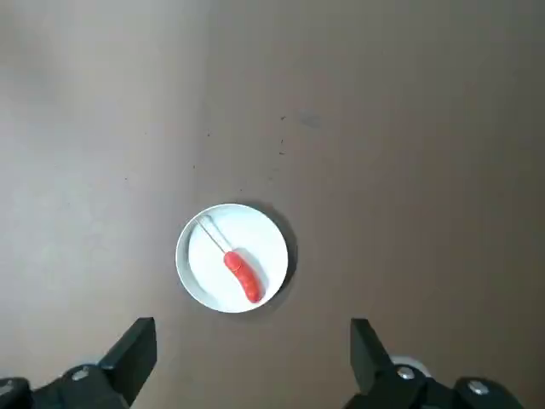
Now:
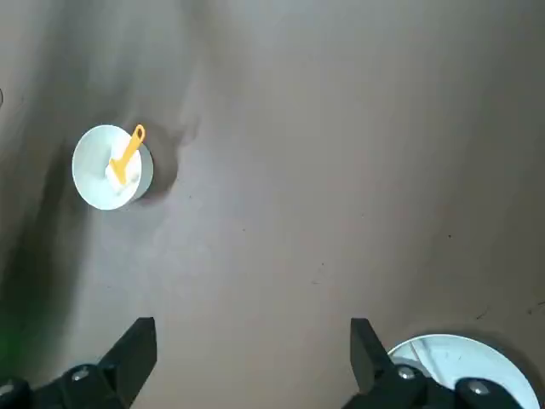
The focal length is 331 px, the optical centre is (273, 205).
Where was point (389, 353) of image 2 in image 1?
[187, 232]
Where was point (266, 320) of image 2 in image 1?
[94, 236]
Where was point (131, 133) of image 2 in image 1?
out of view
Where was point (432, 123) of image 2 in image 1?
[177, 53]
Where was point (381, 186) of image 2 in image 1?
[153, 108]
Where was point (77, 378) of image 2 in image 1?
on the gripper
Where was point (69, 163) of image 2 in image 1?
out of view
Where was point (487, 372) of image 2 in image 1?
[252, 226]
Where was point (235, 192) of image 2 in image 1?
[41, 136]
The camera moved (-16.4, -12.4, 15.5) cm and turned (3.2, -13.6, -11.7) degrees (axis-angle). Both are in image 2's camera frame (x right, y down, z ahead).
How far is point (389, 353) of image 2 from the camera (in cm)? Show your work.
Match in image 1: (187, 232)
Lens distortion: small
Without the rotation = (187, 232) rotated by (-3.2, 13.6, 11.7) degrees = (261, 240)
Parallax in x = 261 - 389 = -128 px
Pixels from centre = 261 - 273 = -12 px
Depth = (focal length * move right - pixels from centre * move ahead) / parallax = (331 * (-16.4) - (-12) * 15.5) / (-128) = (-5428.4 - (-186)) / (-128) = -5242.4 / (-128) = 41.0 cm
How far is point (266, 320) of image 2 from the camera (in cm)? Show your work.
Match in image 1: (94, 236)
Lens distortion: small
Without the rotation = (94, 236) rotated by (-3.2, 13.6, 11.7) degrees = (181, 225)
Parallax in y = 225 - 320 = -95 px
Pixels from centre = 225 - 205 = 20 px
Depth = (focal length * move down - pixels from centre * move ahead) / parallax = (331 * (-12.4) - 20 * 15.5) / (-95) = (-4104.4 - 310) / (-95) = -4414.4 / (-95) = 46.5 cm
